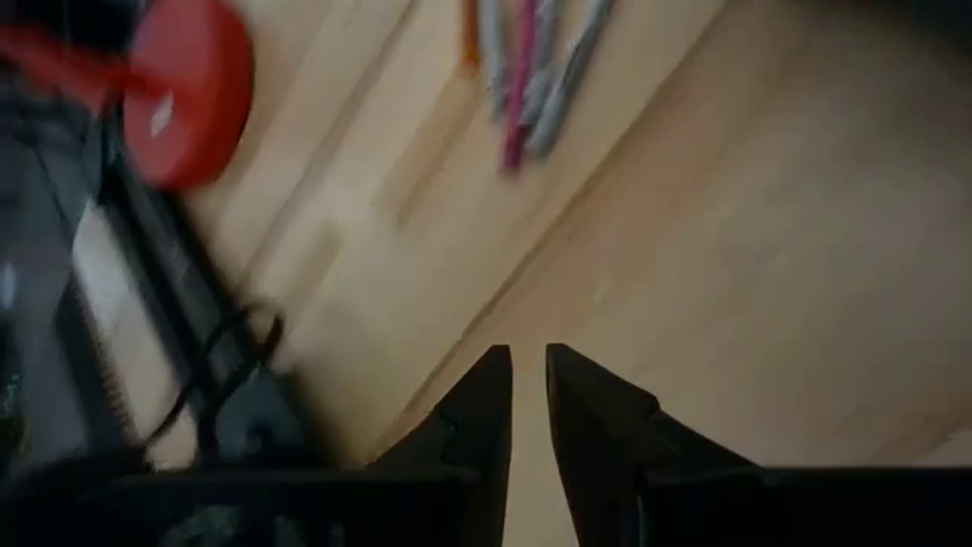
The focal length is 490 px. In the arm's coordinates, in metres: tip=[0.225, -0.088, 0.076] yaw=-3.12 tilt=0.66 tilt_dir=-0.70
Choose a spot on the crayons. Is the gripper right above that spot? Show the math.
Crayons: pixel (526, 58)
Spot straight below the gripper: (635, 341)
Error right in the image: about -0.040 m
Error up in the image: about 0.118 m
Image right, in the arm's axes = (cos(yaw), sin(yaw)) = (cos(-3.12), sin(-3.12)) = (-1.000, -0.022)
Image up, in the arm's axes = (-sin(yaw), cos(yaw)) = (0.022, -1.000)
Move = error right * image right + error up * image up = -0.040 * (-1.000, -0.022) + 0.118 * (0.022, -1.000) = (0.043, -0.117) m
New position = tip + move = (0.225, -0.088) + (0.043, -0.117) = (0.268, -0.205) m
Distance to move = sqrt(0.043^2 + (-0.117)^2) = 0.125 m
Lined up (within 0.02 m)? 0.125 >= 0.02, so no
